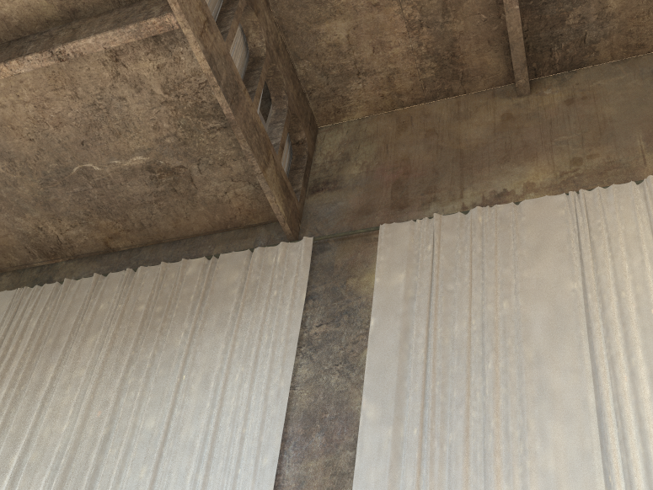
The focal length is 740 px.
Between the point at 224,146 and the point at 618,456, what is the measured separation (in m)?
6.56

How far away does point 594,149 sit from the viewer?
1033 cm

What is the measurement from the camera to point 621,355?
771 centimetres

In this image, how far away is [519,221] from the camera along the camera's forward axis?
378 inches

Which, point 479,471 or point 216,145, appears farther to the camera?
point 216,145

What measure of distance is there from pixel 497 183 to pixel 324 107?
139 inches

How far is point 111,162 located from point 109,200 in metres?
0.76

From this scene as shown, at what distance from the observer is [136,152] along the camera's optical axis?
10869 millimetres

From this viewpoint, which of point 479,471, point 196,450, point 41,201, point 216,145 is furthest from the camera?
point 41,201

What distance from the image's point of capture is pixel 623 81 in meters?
11.2

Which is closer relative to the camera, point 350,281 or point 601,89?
point 350,281

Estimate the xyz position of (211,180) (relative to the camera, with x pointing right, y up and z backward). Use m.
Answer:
(-1.68, 0.91, -11.08)

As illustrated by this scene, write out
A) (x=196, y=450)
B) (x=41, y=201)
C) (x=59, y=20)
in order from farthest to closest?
1. (x=41, y=201)
2. (x=59, y=20)
3. (x=196, y=450)

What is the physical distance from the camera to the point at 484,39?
11551 mm

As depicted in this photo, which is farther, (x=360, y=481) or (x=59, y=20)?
(x=59, y=20)

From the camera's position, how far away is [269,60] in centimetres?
1114

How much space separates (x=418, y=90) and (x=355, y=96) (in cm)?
100

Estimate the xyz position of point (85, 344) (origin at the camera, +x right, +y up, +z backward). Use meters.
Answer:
(-3.51, -1.45, -10.70)

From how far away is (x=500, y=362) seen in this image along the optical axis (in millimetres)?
8154

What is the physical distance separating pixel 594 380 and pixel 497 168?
3.96m

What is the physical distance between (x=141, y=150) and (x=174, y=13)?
263 centimetres

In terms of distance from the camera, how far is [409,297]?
30.5ft

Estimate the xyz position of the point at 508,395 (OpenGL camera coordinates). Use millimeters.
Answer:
(1952, -1599, -7781)
